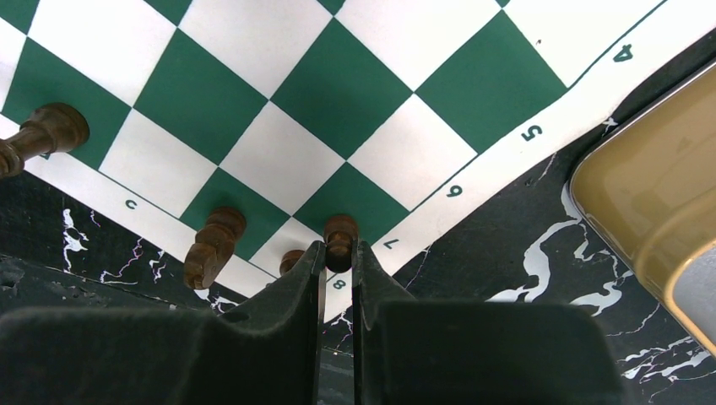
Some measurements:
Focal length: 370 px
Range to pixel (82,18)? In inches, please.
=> About 4.7 in.
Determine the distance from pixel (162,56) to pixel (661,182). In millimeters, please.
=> Roughly 168 mm.
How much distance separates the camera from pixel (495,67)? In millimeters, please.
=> Depth: 124 mm.
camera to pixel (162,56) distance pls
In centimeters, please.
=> Somewhere near 12.6 cm.
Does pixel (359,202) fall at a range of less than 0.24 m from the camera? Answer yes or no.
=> yes
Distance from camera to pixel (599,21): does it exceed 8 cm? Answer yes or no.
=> yes
